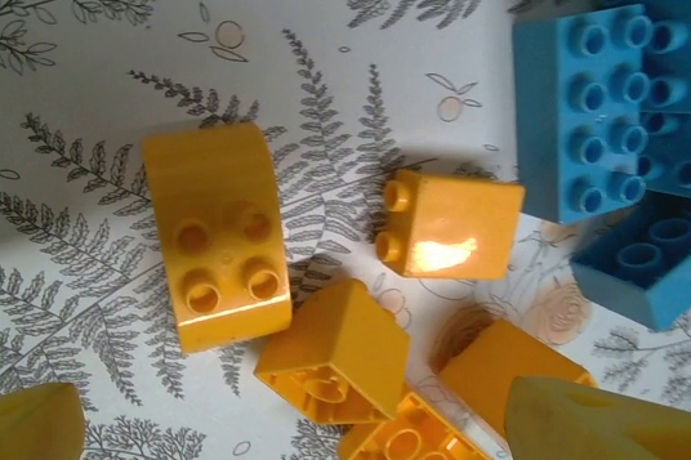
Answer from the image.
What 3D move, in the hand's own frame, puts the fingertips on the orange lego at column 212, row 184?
left by 2.0 cm; up by 2.5 cm; forward by 4.7 cm
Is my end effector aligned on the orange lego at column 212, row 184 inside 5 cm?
yes
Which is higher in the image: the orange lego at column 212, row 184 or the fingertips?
the orange lego at column 212, row 184
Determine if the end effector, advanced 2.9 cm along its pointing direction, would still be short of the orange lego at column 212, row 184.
yes
